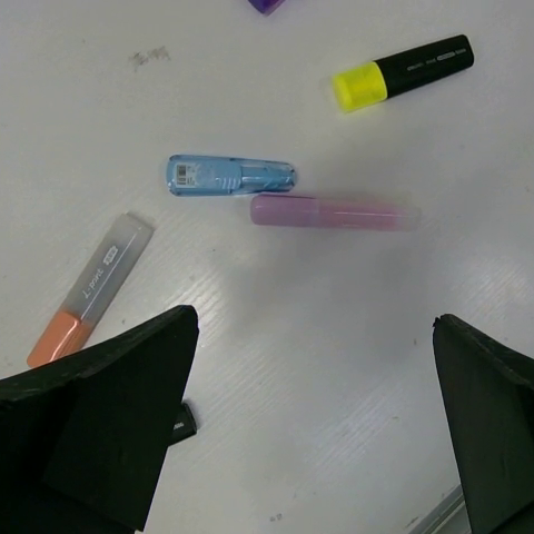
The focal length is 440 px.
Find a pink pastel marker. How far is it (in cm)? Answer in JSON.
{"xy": [333, 211], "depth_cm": 29.9}
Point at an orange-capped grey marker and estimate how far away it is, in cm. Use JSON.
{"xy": [91, 289], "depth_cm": 28.3}
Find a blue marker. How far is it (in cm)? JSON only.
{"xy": [230, 175], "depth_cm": 29.2}
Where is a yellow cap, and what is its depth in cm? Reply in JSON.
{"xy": [361, 87], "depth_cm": 29.8}
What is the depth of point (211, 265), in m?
0.305
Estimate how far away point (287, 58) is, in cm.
30.6
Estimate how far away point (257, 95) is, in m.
0.304
